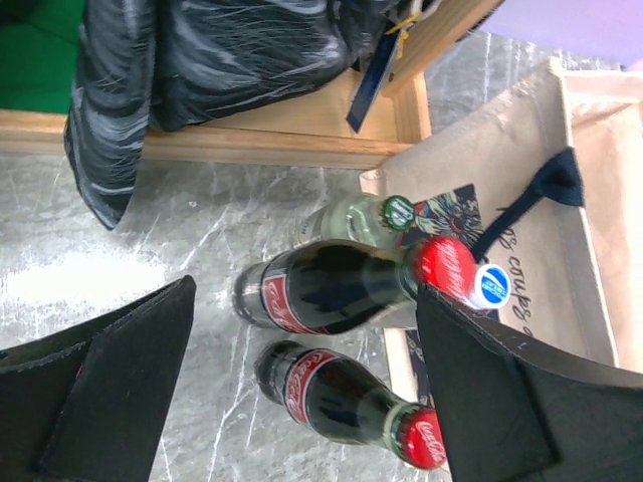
the wooden stand at pixel 251,141 depth from viewpoint (mm) = 377
the blue-capped bottle at pixel 492,286 depth from viewpoint (mm) = 258
the point at 466,358 depth from viewpoint (mm) = 97
the point at 472,85 depth from viewpoint (mm) = 574
the point at 543,234 depth from viewpoint (mm) = 272
the point at 50,136 depth from viewpoint (mm) = 318
